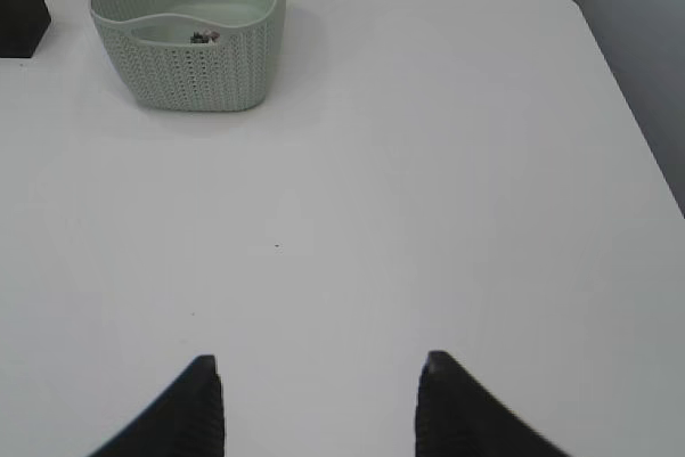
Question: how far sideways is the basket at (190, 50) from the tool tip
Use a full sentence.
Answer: Laterally, the basket at (190, 50) lies away from the gripper tips by 3.6 inches to the left.

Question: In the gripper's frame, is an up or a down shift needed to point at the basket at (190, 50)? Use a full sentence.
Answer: In gripper coordinates, the vertical direction toward the basket at (190, 50) is up.

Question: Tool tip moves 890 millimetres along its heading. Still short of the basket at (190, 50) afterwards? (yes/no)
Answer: no

